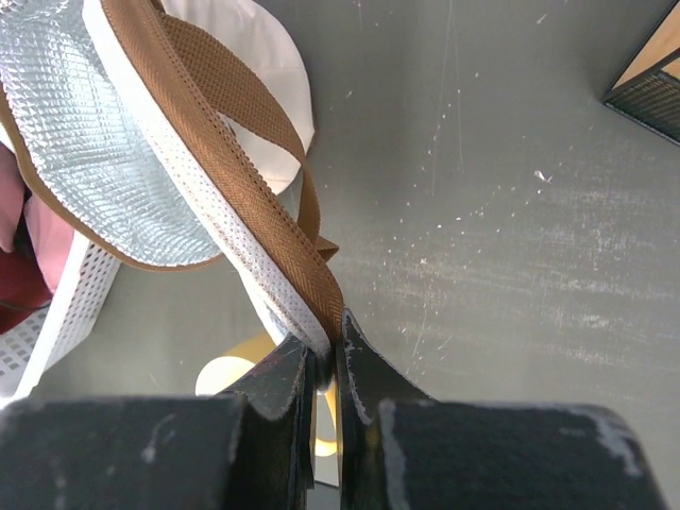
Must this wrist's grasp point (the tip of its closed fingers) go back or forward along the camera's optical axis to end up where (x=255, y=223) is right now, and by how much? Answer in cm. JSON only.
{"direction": "back", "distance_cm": 6.0}

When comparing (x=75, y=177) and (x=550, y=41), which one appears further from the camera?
(x=550, y=41)

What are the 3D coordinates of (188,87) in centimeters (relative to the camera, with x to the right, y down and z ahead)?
(-3.3, -3.7, 8.9)

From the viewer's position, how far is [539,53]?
0.941 feet

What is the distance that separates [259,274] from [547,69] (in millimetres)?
288

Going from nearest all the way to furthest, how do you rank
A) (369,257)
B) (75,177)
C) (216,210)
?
(216,210)
(75,177)
(369,257)

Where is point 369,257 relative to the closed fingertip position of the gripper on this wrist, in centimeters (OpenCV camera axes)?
(2.9, -2.1, 21.1)

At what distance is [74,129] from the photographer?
0.504 feet

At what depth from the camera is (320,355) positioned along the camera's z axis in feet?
0.325

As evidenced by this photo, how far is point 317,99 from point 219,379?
0.781 feet

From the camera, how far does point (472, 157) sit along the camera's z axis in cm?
31.5

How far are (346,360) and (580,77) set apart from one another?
28.8 cm

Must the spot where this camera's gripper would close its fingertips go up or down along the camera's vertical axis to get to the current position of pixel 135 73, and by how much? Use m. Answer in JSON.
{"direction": "up", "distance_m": 0.059}

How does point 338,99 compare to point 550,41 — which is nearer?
point 550,41

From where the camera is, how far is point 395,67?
1.053 feet

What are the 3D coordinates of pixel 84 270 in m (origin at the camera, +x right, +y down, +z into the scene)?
(-0.226, 0.010, 0.366)

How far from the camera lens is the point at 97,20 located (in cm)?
8.7

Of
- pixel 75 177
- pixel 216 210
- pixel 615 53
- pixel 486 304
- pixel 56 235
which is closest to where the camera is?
pixel 216 210

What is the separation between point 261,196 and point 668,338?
333 millimetres

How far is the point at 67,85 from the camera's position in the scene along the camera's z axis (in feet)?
0.485

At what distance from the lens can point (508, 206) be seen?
1.030 ft

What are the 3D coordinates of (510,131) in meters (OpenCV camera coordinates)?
(0.125, -0.093, 0.303)

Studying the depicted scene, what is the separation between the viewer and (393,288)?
0.358 m

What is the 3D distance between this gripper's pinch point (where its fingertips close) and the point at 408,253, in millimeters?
209

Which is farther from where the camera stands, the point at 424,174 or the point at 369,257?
the point at 369,257

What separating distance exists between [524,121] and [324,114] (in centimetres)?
15.5

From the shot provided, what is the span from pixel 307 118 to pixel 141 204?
0.659 feet
